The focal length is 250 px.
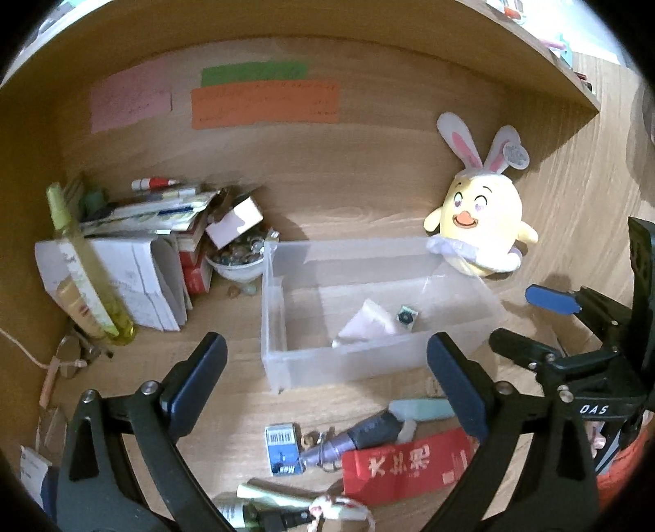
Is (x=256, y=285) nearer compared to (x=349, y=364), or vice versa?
(x=349, y=364)

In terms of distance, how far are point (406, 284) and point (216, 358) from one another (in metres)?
0.329

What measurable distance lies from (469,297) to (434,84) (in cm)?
33.4

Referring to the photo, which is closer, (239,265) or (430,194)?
(239,265)

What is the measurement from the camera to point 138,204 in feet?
0.799

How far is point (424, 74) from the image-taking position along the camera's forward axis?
289mm

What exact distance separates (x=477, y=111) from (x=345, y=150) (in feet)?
0.882

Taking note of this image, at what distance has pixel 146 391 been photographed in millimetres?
59

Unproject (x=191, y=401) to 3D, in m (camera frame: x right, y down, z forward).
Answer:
(-0.047, 0.047, 0.068)

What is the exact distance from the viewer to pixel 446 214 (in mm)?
385

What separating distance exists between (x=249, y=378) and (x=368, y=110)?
385mm

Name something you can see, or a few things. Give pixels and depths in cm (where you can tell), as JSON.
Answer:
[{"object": "clear plastic bin", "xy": [282, 360]}, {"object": "blue barcode card", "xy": [282, 448], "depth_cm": 17.7}, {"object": "pale green tube", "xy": [424, 409], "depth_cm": 20.5}, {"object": "white folded packet", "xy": [366, 323]}, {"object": "yellow-green bottle", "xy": [85, 278]}, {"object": "black disc", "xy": [406, 316], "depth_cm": 30.0}]

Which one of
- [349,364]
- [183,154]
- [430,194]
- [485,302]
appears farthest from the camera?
[430,194]

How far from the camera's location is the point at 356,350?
7.71 inches

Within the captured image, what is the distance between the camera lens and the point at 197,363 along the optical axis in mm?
79

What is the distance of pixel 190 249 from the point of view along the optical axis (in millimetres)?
273

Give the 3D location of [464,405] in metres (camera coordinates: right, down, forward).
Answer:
(0.048, 0.049, 0.068)

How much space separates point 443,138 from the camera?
0.358m
